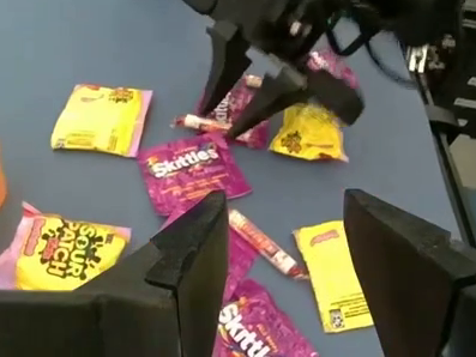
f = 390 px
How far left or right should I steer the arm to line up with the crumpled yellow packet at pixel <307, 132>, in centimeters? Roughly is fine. Right: 5 centimetres
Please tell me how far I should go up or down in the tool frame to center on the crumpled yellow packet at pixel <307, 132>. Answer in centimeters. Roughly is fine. Down: 6 centimetres
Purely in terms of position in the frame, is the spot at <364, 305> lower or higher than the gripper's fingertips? Lower
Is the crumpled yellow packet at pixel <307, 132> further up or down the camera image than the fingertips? Up
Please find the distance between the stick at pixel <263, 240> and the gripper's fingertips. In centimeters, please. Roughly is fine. 19 centimetres
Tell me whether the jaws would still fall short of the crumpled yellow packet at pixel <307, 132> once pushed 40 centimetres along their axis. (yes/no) No
